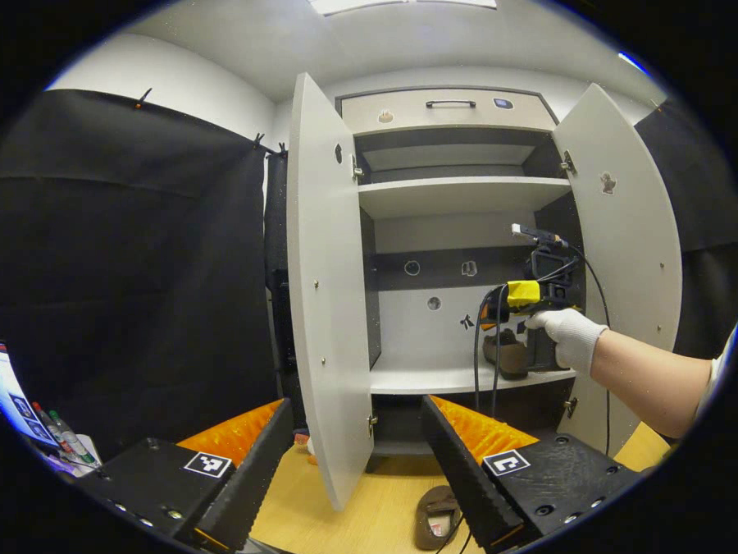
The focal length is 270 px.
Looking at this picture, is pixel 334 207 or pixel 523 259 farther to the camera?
pixel 523 259

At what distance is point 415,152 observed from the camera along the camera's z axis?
577mm

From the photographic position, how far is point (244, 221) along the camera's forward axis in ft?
3.008

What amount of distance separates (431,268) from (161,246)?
31.34 inches

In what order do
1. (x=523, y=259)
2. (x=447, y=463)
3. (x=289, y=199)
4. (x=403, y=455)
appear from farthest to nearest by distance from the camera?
(x=523, y=259) > (x=403, y=455) > (x=289, y=199) > (x=447, y=463)

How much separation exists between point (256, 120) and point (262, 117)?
0.293 ft

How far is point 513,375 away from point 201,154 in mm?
1192

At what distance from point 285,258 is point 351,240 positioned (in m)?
0.700

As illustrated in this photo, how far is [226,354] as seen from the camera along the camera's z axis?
0.803 m

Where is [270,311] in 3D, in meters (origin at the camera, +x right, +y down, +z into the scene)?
(-0.406, 0.160, 1.016)

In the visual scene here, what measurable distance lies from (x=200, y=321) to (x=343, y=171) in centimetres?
71.0

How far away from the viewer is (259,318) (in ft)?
3.158

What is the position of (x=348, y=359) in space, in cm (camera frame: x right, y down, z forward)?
(-2.8, 13.0, 34.6)

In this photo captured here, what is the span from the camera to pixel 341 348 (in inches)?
12.81

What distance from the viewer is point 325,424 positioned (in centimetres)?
24.8

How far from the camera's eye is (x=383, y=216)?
65.1 centimetres

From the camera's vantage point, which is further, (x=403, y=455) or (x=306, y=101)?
(x=403, y=455)

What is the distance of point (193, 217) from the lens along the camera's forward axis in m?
0.714

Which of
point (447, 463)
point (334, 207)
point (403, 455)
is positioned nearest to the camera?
point (447, 463)

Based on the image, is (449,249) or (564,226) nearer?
(564,226)

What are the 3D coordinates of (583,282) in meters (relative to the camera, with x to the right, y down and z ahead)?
(0.424, 0.008, 0.390)

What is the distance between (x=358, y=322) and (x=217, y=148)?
93.4cm

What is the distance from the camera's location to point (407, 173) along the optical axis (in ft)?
2.253
